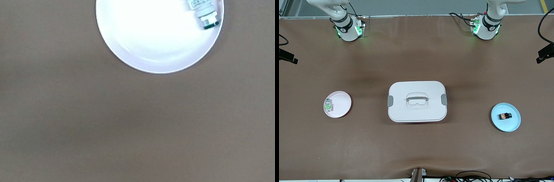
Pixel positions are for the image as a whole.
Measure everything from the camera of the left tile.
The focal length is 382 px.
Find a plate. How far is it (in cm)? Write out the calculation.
Position in the image: (140, 10)
Edges: (95, 8), (223, 8)
Size in pixels = 223 - 95 = 128 px
Physical size ~ 18.3 cm
Distance = focal length * physical size / size in pixels = 382 * 18.3 / 128 = 54.6 cm
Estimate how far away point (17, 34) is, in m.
0.582
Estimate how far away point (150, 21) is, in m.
0.562
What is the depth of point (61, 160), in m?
0.639
